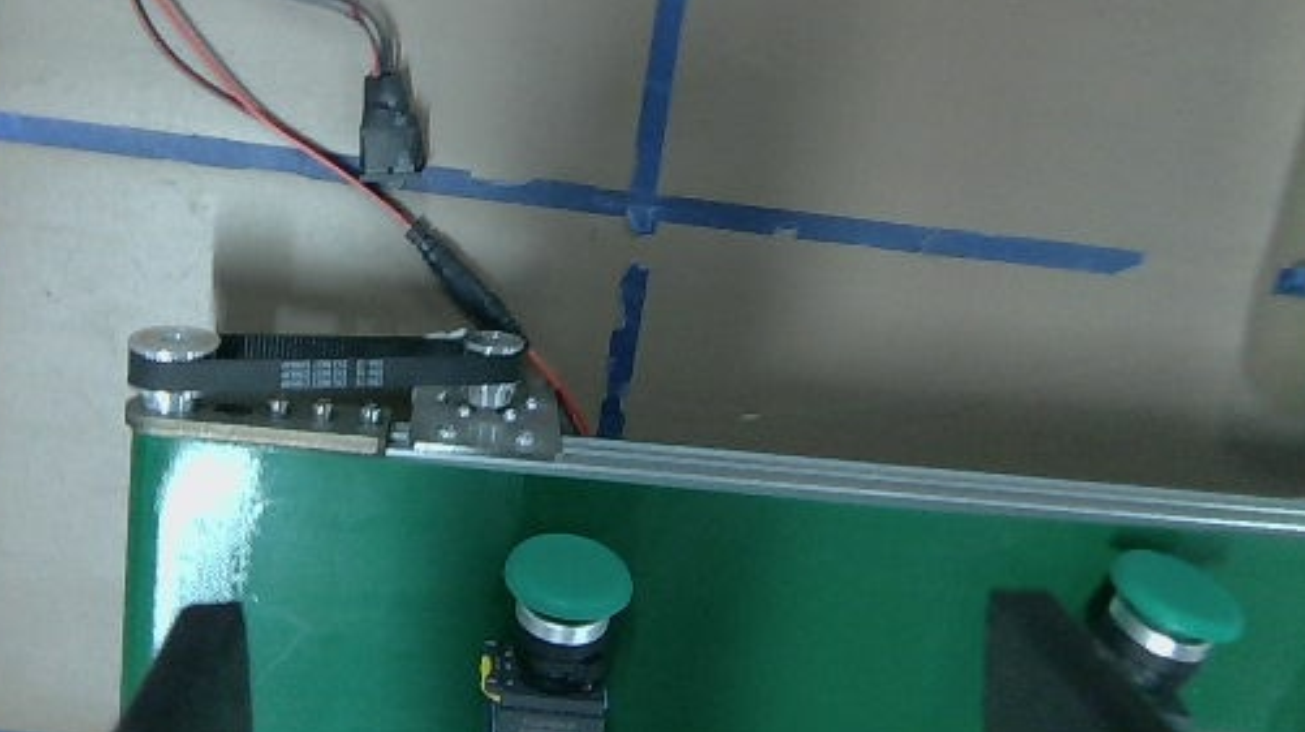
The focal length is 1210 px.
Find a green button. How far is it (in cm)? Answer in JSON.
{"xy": [566, 577], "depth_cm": 37.7}
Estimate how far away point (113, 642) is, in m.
0.464
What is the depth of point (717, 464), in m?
0.391
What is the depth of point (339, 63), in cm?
42.6
